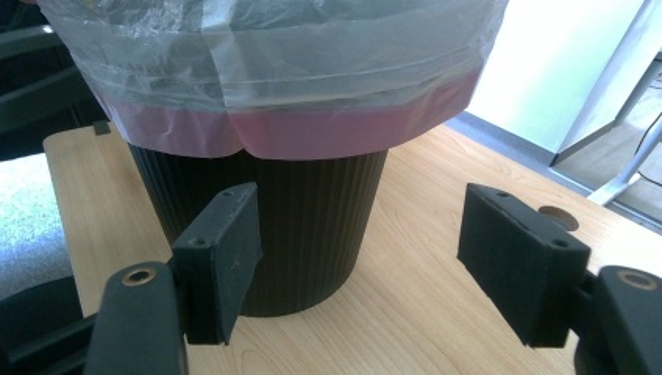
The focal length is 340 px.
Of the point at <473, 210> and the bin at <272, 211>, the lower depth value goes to the point at <473, 210>.
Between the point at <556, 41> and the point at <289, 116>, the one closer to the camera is the point at <289, 116>.
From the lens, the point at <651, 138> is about 1446 mm away.
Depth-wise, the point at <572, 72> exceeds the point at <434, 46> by 1363 mm.
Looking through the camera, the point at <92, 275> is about 332 mm away.
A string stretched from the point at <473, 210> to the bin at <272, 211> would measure 138 mm.
